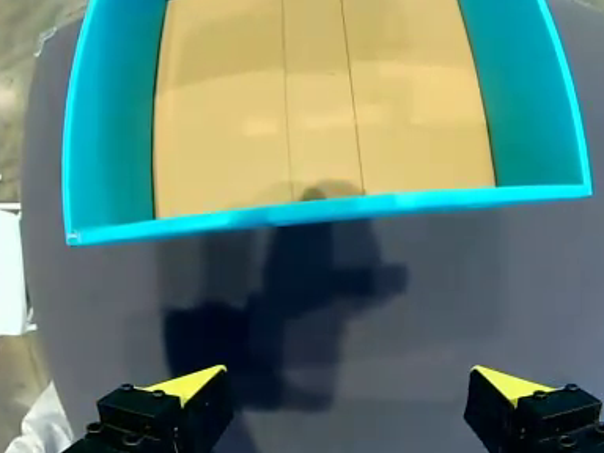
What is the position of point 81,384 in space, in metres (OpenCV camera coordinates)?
(-0.303, 0.197, 0.333)

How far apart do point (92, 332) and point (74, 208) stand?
0.219 m

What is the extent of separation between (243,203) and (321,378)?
0.635 ft

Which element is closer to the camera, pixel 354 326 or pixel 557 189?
pixel 557 189

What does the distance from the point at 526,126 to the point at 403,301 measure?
20.8 cm

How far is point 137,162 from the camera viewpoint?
292mm

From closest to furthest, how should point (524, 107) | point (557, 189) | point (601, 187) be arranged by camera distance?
point (557, 189) → point (524, 107) → point (601, 187)

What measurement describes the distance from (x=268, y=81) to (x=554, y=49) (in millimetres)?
265

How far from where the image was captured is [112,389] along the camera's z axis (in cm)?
33.0

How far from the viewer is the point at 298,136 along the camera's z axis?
1.036ft

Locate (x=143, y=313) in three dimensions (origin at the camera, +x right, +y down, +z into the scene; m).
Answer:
(-0.176, 0.091, 0.327)

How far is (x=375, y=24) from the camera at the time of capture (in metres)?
0.311

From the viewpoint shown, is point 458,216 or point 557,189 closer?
point 557,189

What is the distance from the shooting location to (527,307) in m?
0.310

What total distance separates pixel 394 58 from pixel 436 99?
63mm

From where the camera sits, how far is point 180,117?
32.0 cm

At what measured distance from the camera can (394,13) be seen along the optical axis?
1.017 feet

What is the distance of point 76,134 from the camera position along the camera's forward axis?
192 millimetres

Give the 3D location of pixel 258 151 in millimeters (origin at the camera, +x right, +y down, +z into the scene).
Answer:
(-43, -73, 318)

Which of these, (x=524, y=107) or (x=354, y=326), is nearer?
(x=524, y=107)

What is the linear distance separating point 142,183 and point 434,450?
1.458ft

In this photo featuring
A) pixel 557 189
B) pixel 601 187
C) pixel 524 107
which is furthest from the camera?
pixel 601 187

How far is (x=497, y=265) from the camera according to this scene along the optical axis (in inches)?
12.26
